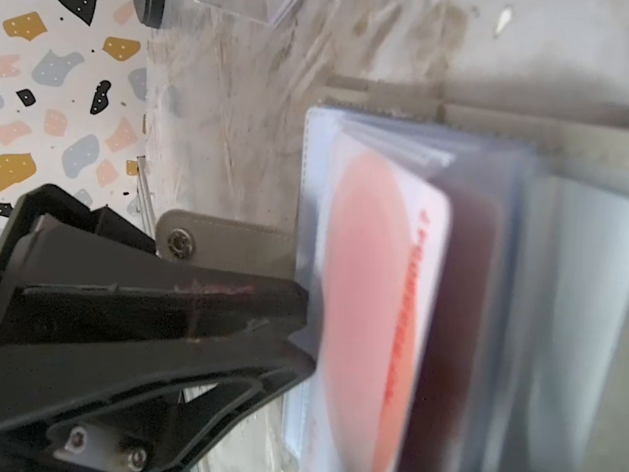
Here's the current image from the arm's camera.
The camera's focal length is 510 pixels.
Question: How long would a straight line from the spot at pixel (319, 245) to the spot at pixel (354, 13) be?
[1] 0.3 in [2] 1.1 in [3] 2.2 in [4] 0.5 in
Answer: [3] 2.2 in

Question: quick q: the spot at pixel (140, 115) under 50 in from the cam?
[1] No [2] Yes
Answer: [2] Yes

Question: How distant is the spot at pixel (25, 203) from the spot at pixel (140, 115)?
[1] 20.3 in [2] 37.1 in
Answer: [1] 20.3 in

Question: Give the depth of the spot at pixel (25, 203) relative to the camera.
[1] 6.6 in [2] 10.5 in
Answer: [1] 6.6 in

